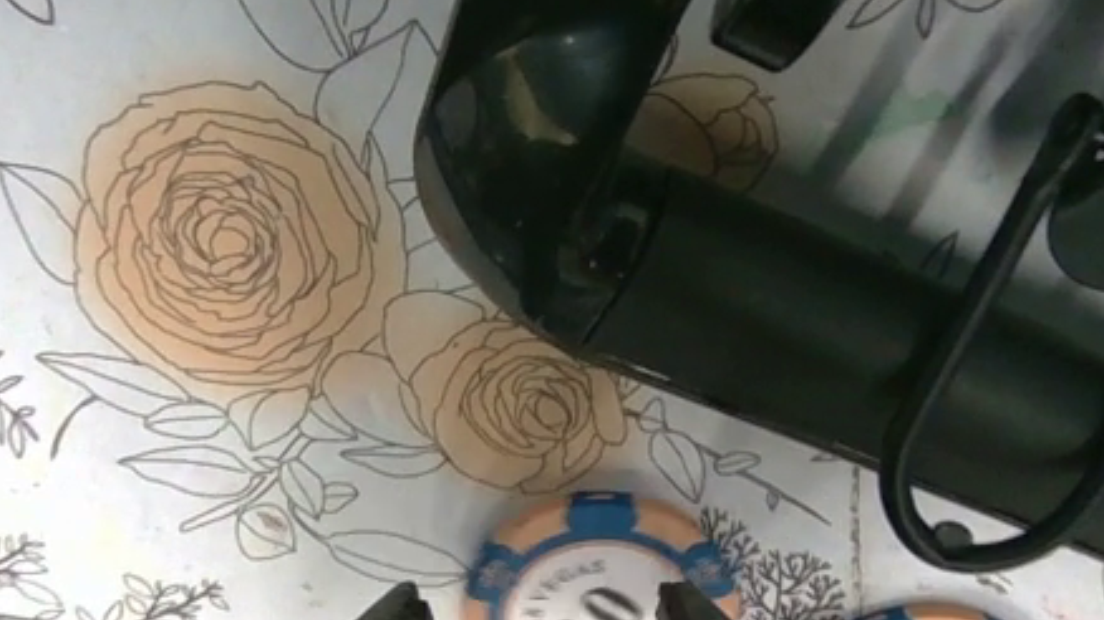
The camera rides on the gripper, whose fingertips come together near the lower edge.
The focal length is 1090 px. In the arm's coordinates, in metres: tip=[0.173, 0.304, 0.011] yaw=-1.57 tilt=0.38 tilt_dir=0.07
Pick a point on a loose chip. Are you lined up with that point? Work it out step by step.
Loose chip: at (593, 611)
Where the gripper would land: (545, 584)
Offset right in the image ≈ 0.007 m
Offset up in the image ≈ -0.004 m
Image right, in the arm's axes = (cos(yaw), sin(yaw)) = (cos(-1.57), sin(-1.57)) = (0.001, -1.000)
Image up, in the arm's axes = (-sin(yaw), cos(yaw)) = (1.000, 0.001)
Move = offset right · image right + offset up · image up = 0.007 · (0.001, -1.000) + (-0.004) · (1.000, 0.001) = (-0.004, -0.007) m
Target = tip + move = (0.173, 0.304) + (-0.004, -0.007) = (0.169, 0.297) m
Length of the move = √((-0.004)² + (-0.007)²) = 0.008 m
Lined up (within 0.02 m)? 0.008 < 0.02, so yes
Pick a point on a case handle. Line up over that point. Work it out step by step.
Case handle: at (1034, 361)
Where the gripper would land: (545, 584)
Offset right in the image ≈ 0.053 m
Offset up in the image ≈ 0.042 m
Image right, in the arm's axes = (cos(yaw), sin(yaw)) = (cos(-1.57), sin(-1.57)) = (0.001, -1.000)
Image up, in the arm's axes = (-sin(yaw), cos(yaw)) = (1.000, 0.001)
Move = offset right · image right + offset up · image up = 0.053 · (0.001, -1.000) + 0.042 · (1.000, 0.001) = (0.042, -0.053) m
Target = tip + move = (0.173, 0.304) + (0.042, -0.053) = (0.215, 0.251) m
Length of the move = √(0.042² + (-0.053)²) = 0.068 m
Already lined up (within 0.02 m)? 0.068 ≥ 0.02, so no
